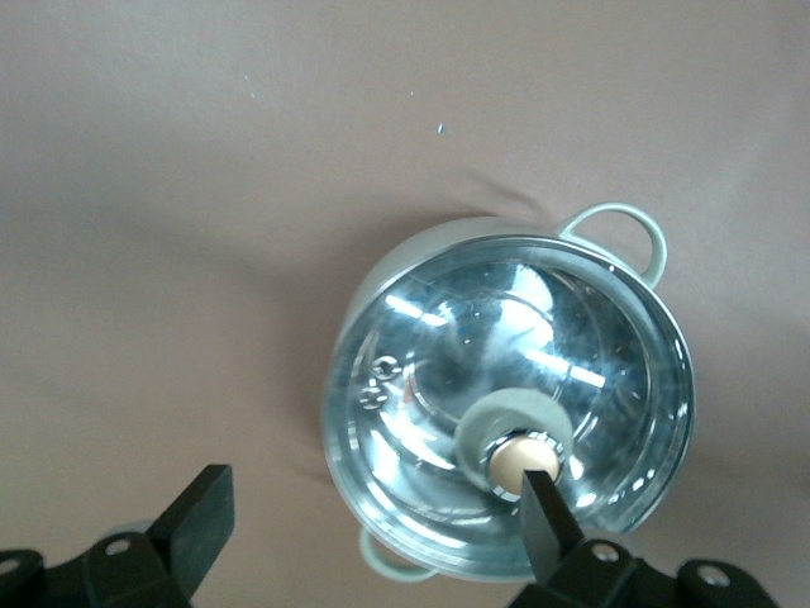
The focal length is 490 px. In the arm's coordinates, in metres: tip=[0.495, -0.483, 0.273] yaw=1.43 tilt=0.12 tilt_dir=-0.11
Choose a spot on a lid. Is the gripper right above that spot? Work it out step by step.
Lid: at (513, 348)
Spot straight below the gripper: (392, 351)
Gap right in the image ≈ 0.093 m
Gap up in the image ≈ -0.018 m
Image right, in the arm's axes = (cos(yaw), sin(yaw)) = (cos(1.43), sin(1.43)) = (0.140, 0.990)
Image up, in the arm's axes = (-sin(yaw), cos(yaw)) = (-0.990, 0.140)
Move = gap right × image right + gap up × image up = 0.093 × (0.140, 0.990) + (-0.018) × (-0.990, 0.140) = (0.031, 0.090) m
New position = tip + move = (0.495, -0.483) + (0.031, 0.090) = (0.526, -0.393) m
Length of the move = √(0.031² + 0.090²) = 0.095 m
Lined up (within 0.02 m)? 0.095 ≥ 0.02, so no
